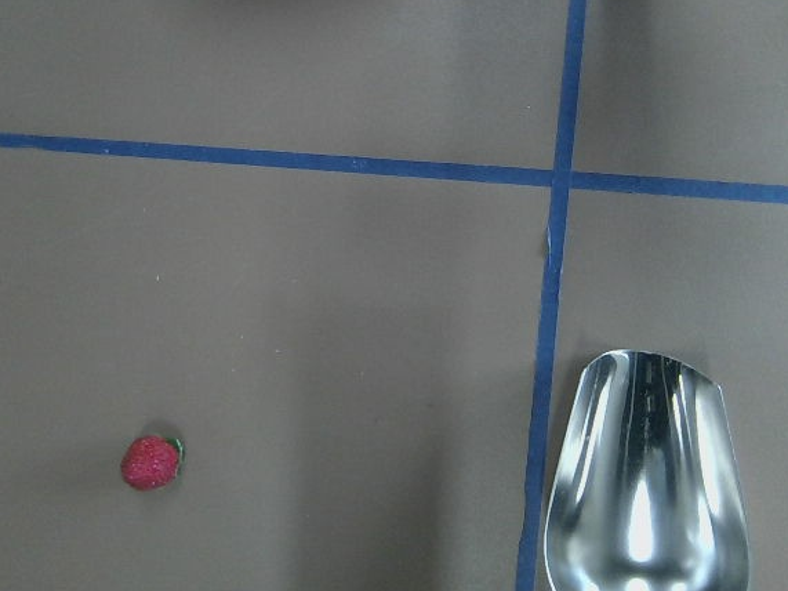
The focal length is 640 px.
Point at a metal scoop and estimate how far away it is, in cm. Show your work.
Location: (650, 474)
Edges: (555, 470), (737, 470)
Apparent span = 737 − 555 = 182 px
Actual span ≈ 9.3 cm
Distance = focal length × actual span ÷ apparent span = 640 × 9.3 ÷ 182 = 32.7 cm
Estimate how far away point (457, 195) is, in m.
0.377
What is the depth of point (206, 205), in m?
0.400
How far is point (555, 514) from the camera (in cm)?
34.1
